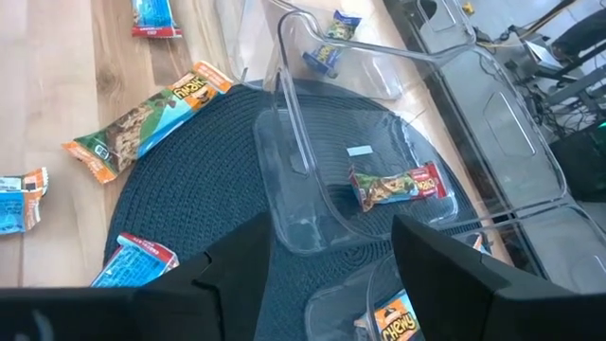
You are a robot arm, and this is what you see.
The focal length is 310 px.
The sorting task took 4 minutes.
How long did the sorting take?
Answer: The sorting took 4 minutes.
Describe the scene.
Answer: Several wrapped snack bars are scattered on a wooden surface and a round, dark woven mat, with some inside clear plastic bins. Dark gripper fingers reach in from the bottom edge. Cables and other equipment are visible in the background at the upper right.
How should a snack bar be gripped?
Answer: Gently, to avoid crushing it.
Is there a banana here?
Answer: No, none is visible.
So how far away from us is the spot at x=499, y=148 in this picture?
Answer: 36.3 centimetres.
